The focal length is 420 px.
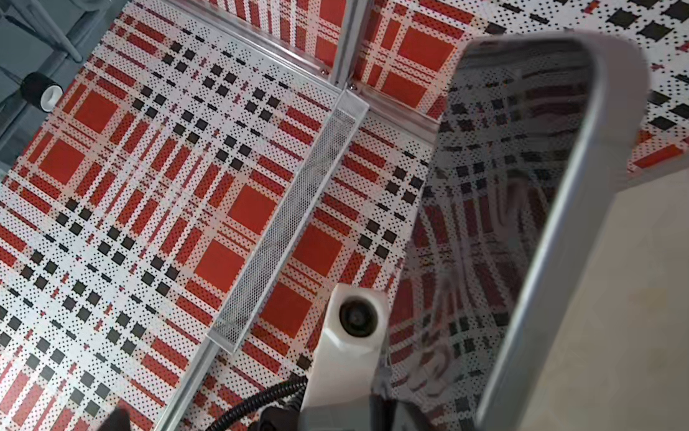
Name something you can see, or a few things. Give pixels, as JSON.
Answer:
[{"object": "phone", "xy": [518, 218]}]

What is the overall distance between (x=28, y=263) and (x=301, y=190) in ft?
1.734

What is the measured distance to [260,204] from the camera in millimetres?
768

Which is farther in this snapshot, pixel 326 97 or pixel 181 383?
pixel 326 97

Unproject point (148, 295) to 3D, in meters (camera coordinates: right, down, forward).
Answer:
(-0.354, 0.136, 0.708)

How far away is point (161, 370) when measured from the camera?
27.10 inches

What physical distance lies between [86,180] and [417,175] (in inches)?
25.00

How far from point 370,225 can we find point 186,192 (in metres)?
0.347

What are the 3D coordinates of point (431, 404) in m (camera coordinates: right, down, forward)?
(0.019, 0.042, 0.110)

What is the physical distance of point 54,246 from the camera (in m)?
0.697

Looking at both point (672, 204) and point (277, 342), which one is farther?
point (277, 342)

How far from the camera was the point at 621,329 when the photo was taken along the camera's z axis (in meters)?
0.552

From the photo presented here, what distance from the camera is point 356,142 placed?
2.700ft

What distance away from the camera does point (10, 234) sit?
68.8 cm

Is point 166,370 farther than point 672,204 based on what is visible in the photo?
Yes

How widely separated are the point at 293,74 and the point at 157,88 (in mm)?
277

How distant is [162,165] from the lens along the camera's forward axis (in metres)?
0.756

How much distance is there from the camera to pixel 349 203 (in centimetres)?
79.8
